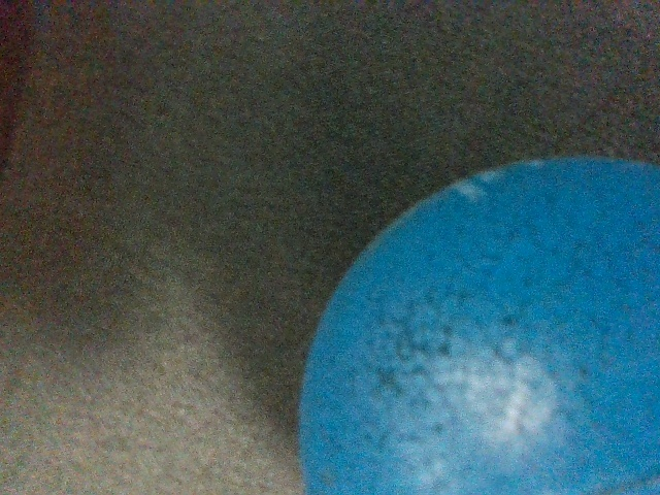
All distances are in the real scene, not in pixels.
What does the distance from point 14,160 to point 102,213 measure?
1.7 centimetres

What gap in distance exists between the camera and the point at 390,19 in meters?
0.105

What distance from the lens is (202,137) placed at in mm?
105

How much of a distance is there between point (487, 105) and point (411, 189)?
18mm

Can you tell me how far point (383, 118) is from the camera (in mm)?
105

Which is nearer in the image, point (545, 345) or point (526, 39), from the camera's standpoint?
point (545, 345)

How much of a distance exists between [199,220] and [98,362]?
29mm

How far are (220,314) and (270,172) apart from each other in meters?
0.025

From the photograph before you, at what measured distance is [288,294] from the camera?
0.345ft

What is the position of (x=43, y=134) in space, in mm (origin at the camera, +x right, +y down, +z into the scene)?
(-48, -19, 106)

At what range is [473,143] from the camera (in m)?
0.104

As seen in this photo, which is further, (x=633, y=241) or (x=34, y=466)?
(x=34, y=466)

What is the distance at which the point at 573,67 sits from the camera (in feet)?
0.341

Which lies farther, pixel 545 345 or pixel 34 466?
pixel 34 466

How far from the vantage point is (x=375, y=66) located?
105 mm

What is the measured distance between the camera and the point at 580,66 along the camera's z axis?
0.341 feet

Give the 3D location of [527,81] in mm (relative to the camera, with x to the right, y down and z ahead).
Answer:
(32, -27, 104)

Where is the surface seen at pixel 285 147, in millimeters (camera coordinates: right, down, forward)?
(-8, -17, 105)

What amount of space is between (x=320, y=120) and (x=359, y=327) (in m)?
0.054

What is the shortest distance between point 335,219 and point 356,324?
46 mm

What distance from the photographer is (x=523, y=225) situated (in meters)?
0.055
